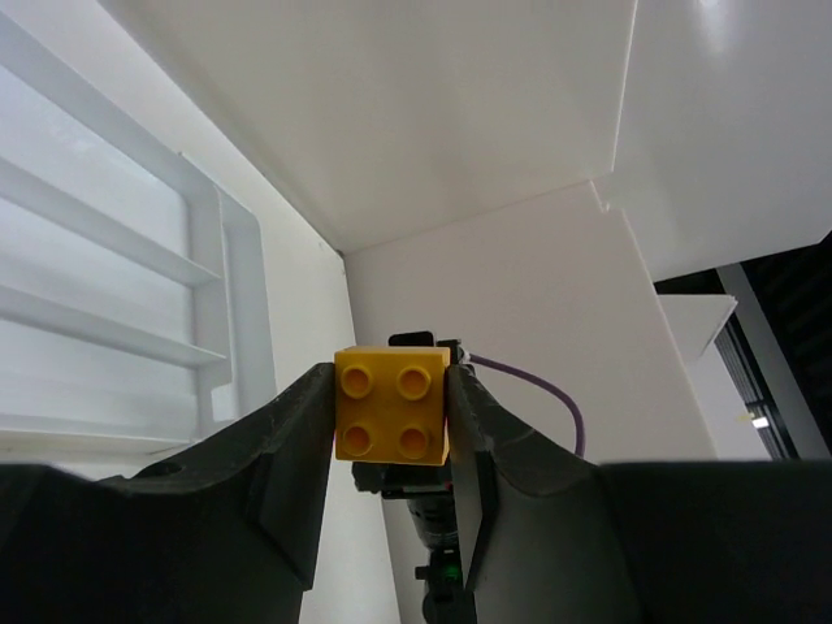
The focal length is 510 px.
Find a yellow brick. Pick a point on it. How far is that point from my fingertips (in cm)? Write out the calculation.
Where the fingertips would meet: pixel (398, 374), depth ≈ 14.9 cm
Yellow brick: pixel (391, 386), depth ≈ 14.7 cm
Forward = object depth - fingertip depth = 14.7 - 14.9 = -0.2 cm
Right of the fingertips ≈ -0.2 cm
Down from the fingertips ≈ 0.3 cm
Straight-line distance = √(forward² + right² + down²) = √((-0.2)² + (-0.2)² + 0.3²) = 0.4 cm
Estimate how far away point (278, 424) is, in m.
0.096
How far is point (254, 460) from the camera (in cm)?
7.9
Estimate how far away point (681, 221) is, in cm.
118.3
